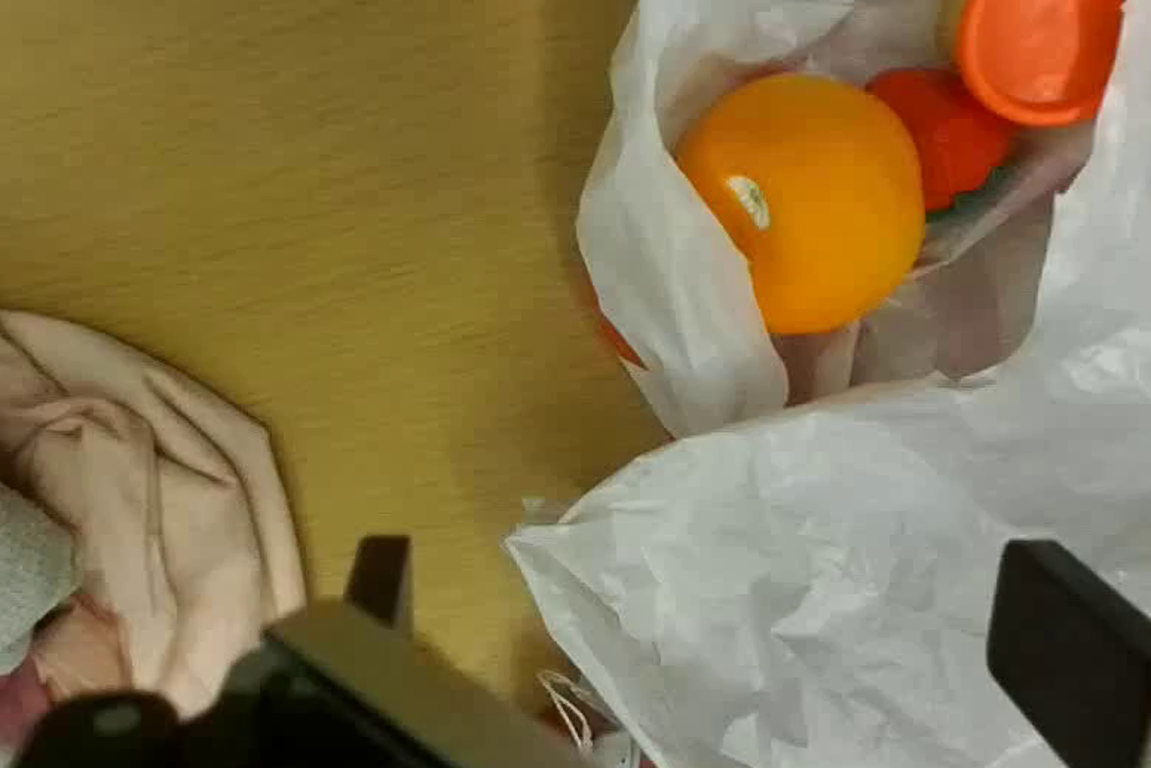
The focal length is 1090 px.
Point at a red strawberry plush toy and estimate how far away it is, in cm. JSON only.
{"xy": [942, 138], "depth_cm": 33.3}
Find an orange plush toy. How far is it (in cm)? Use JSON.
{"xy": [811, 202], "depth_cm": 30.9}
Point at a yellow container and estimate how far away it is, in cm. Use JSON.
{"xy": [1050, 27], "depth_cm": 30.0}
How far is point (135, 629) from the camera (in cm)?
43.1
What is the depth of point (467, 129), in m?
0.378
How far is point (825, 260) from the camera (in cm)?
31.6
